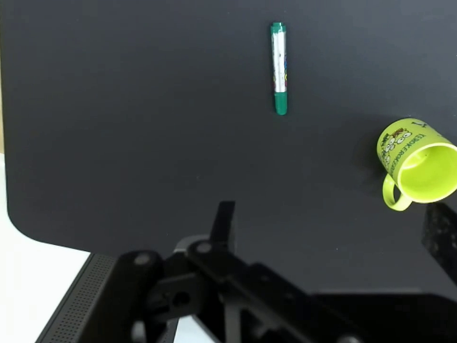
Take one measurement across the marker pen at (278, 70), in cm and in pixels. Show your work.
Actual size ≈ 11.9 cm
Opposite edges: (277, 22), (280, 114)
Apparent size = √((280 - 277)² + (114 - 22)²) = 92 px
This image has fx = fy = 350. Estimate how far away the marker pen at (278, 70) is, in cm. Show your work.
Depth = focal length · actual size / apparent size = 350 · 11.9 / 92 = 45.3 cm
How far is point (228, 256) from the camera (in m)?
0.112
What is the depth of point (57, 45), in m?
0.454
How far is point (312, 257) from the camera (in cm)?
62.9
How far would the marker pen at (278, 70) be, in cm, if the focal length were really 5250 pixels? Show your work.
Depth = focal length · actual size / apparent size = 5250 · 11.9 / 92 = 679.1 cm
